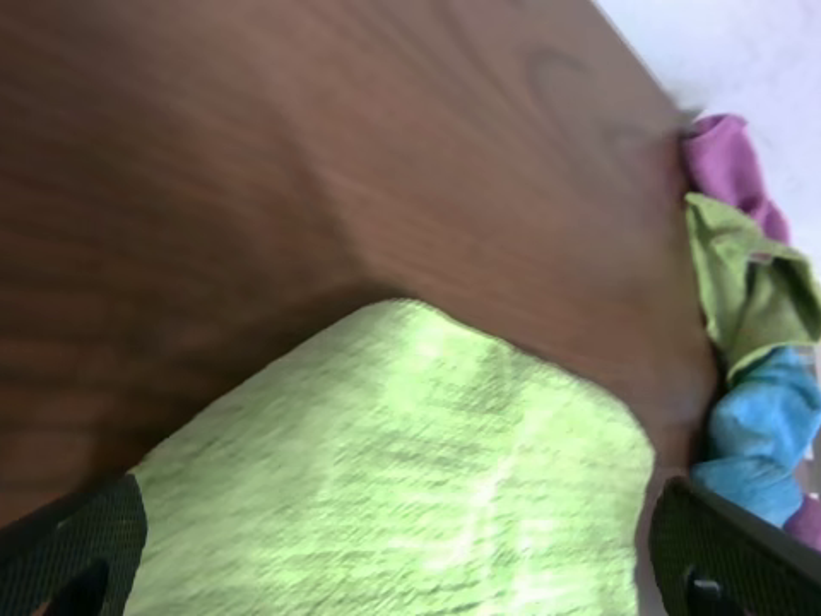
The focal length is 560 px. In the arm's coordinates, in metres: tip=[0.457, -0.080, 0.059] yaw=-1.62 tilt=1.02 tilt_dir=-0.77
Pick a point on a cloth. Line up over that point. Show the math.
Cloth: at (409, 478)
Spot straight below the gripper: (212, 485)
Offset right in the picture ~ 0.073 m
Offset up in the picture ~ 0.000 m
Picture right, in the arm's axes = (cos(yaw), sin(yaw)) = (cos(-1.62), sin(-1.62)) = (-0.049, -0.999)
Picture up, in the arm's axes = (-sin(yaw), cos(yaw)) = (0.999, -0.049)
Move = offset right * picture right + offset up * picture up = 0.073 * (-0.049, -0.999) + 0.000 * (0.999, -0.049) = (-0.004, -0.073) m
New position = tip + move = (0.457, -0.080) + (-0.004, -0.073) = (0.453, -0.153) m
Length of the move = sqrt((-0.004)**2 + (-0.073)**2) = 0.073 m
Lined up already (within 0.02 m)? 0.073 >= 0.02, so no
